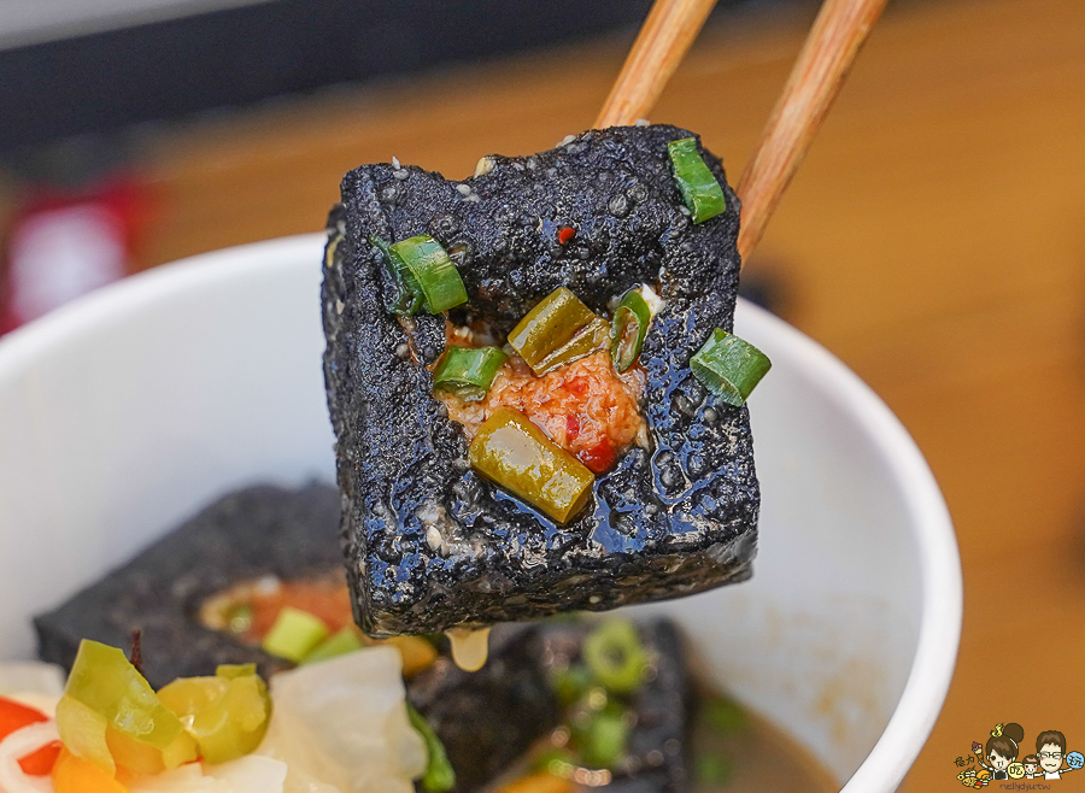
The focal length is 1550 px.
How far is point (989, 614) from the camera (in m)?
0.247
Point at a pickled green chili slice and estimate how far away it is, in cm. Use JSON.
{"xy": [118, 715], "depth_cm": 17.5}
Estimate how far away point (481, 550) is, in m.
0.161
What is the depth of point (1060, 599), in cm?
24.8
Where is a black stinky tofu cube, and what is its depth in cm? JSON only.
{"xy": [506, 270], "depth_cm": 16.9}
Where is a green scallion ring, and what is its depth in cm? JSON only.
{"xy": [422, 275], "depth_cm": 16.4}
